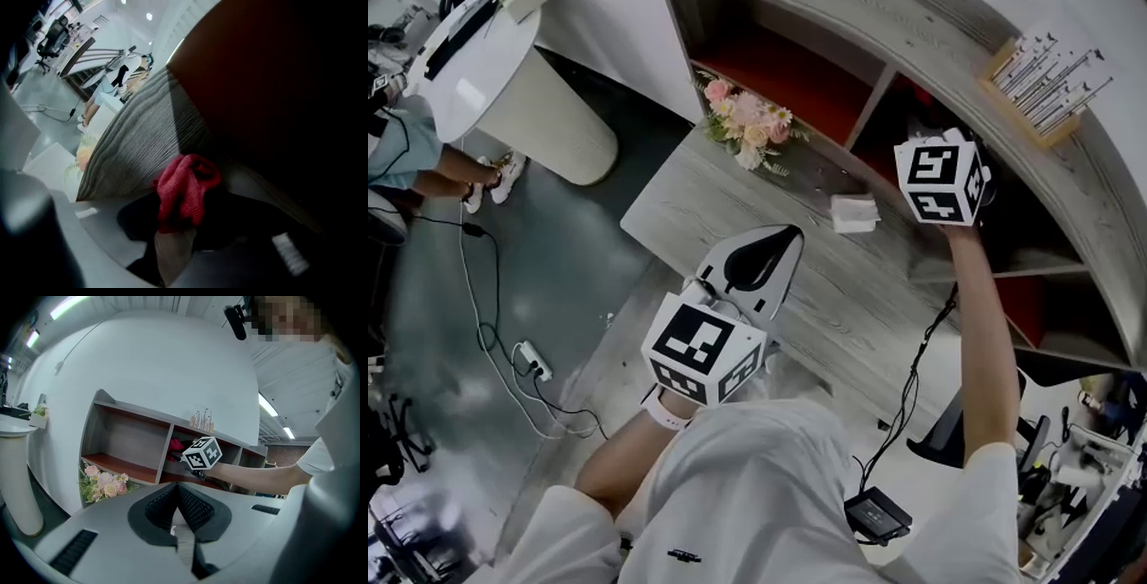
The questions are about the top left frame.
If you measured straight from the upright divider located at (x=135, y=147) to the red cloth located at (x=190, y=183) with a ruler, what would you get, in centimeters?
Straight line: 6.9 centimeters.
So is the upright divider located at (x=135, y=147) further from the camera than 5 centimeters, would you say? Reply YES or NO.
YES
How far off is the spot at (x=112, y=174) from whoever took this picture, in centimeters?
Somewhere near 7.8 centimeters.
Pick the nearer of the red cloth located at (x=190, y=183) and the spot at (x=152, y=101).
I'd say the spot at (x=152, y=101).
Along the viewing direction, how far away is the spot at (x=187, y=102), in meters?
The camera is 0.078 meters from the spot at (x=187, y=102).
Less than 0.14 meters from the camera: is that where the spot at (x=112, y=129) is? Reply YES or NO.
YES
